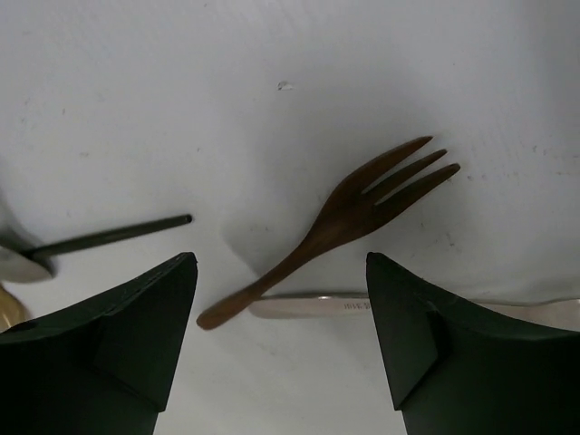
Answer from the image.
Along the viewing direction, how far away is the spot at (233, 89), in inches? 4.9 inches
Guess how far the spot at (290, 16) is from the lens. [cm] 10.6 centimeters
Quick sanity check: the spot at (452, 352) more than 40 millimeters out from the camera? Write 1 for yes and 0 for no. 1
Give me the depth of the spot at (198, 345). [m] 0.234 meters
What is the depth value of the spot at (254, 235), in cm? 16.2 centimeters
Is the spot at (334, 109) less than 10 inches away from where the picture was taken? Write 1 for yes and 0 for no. 1
